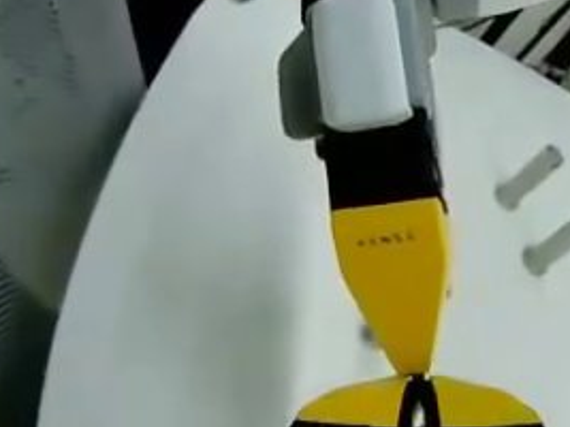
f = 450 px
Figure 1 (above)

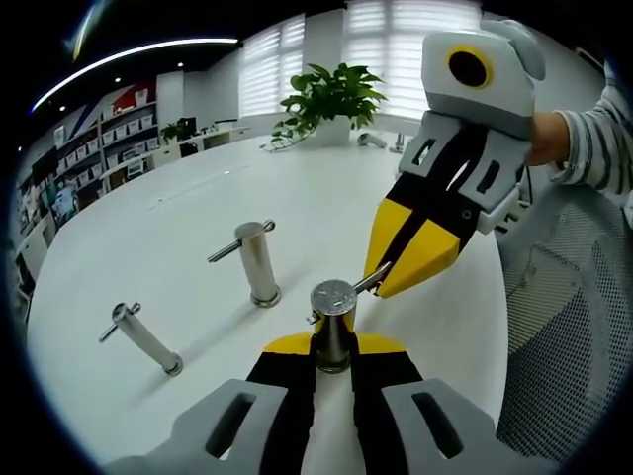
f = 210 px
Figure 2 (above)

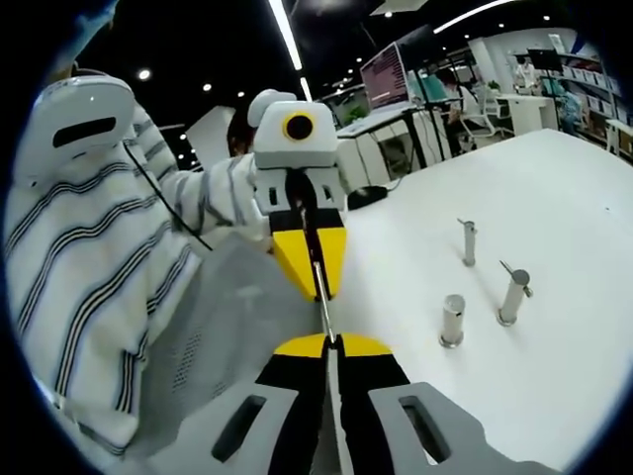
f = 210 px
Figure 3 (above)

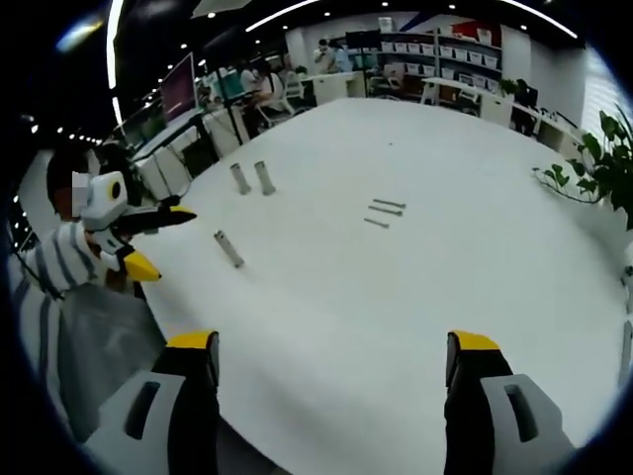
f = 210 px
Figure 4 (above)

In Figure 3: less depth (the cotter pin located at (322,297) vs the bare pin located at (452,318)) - the cotter pin
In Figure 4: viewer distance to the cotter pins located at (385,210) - 0.304 m
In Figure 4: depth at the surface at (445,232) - 0.259 m
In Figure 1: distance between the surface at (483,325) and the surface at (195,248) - 0.186 m
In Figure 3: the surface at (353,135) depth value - 0.559 m
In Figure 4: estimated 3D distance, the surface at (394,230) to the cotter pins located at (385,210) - 0.043 m
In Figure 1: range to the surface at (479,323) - 0.267 m
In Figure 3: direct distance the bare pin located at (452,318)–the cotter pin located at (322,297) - 0.114 m
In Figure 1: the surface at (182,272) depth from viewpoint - 0.227 m
